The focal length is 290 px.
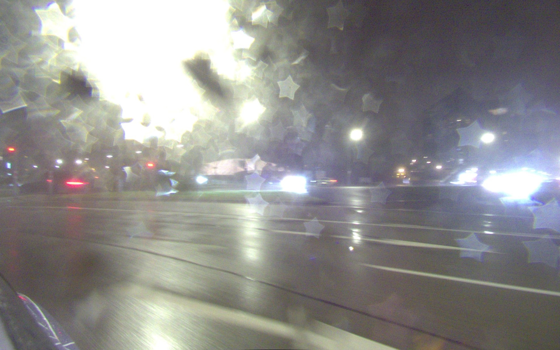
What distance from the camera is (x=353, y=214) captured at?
34.5 feet

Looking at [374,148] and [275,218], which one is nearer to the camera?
[275,218]

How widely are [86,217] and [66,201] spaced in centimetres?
693

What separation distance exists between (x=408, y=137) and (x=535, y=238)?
62911 mm

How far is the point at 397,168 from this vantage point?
63826 millimetres

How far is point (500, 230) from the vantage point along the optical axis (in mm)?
7449

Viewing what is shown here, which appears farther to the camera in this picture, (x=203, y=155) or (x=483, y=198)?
(x=203, y=155)

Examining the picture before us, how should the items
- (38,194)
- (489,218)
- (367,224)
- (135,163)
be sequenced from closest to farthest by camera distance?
(367,224)
(489,218)
(38,194)
(135,163)

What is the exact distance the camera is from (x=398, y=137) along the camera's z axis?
64.3 m

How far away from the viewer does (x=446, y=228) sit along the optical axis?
25.0ft

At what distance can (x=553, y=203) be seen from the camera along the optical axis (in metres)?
12.7

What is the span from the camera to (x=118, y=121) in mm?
19325

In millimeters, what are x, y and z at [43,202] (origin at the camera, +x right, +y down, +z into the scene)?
(-11864, 1410, 14853)

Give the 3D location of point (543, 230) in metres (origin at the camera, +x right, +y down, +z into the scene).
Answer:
(6.69, 1.37, 7.27)

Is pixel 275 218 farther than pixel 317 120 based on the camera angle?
No

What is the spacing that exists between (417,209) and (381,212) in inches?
69.8

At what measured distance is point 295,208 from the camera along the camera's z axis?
41.0 ft

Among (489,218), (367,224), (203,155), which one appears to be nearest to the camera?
(367,224)

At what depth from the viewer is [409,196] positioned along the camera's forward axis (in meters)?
18.5

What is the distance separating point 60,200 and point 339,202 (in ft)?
49.8

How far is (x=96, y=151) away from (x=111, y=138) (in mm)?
1244

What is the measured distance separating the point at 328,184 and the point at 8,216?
5063 cm

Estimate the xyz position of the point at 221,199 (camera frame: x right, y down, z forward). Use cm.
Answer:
(-282, 129, 1522)
